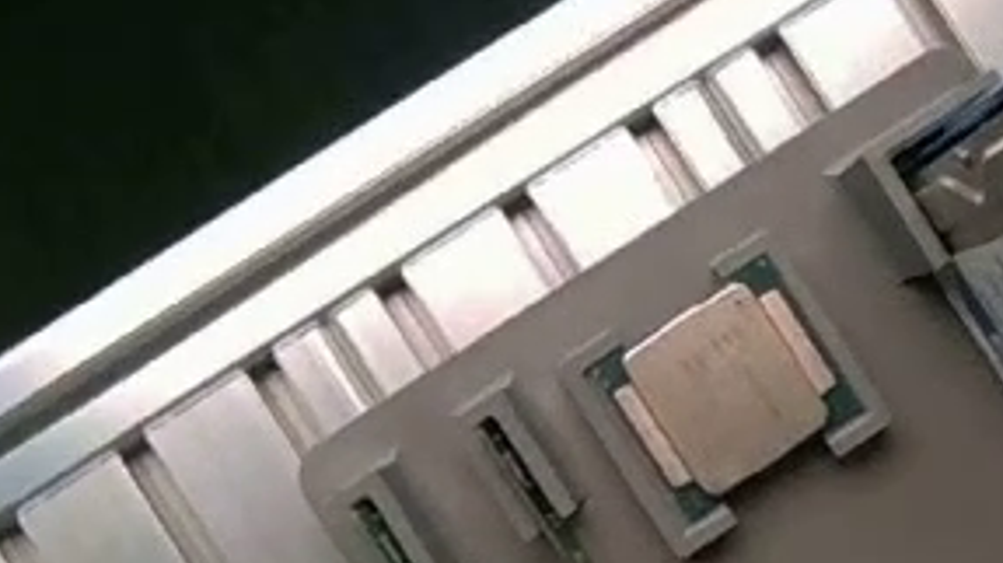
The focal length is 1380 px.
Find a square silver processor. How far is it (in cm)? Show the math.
Location: (725, 382)
Opposite edges: (685, 315), (779, 459)
Apparent span = √((779 − 685)² + (459 − 315)²) = 172 px
Real span ≈ 4.3 cm
Distance = focal length × real span ÷ apparent span = 1380 × 4.3 ÷ 172 = 34.5 cm
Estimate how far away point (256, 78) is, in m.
1.173
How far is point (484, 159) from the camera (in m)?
0.367
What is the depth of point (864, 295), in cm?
36.1
